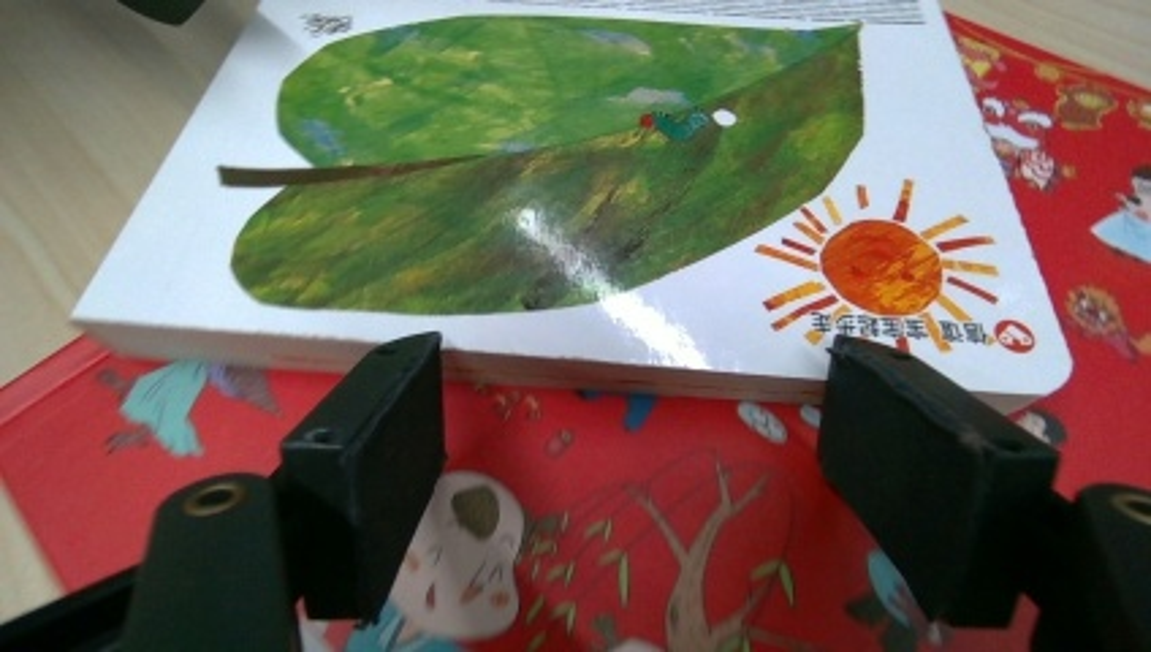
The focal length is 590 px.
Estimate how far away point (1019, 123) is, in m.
0.15
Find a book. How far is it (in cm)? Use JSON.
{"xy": [642, 191], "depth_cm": 10.2}
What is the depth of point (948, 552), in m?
0.06
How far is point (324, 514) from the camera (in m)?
0.06
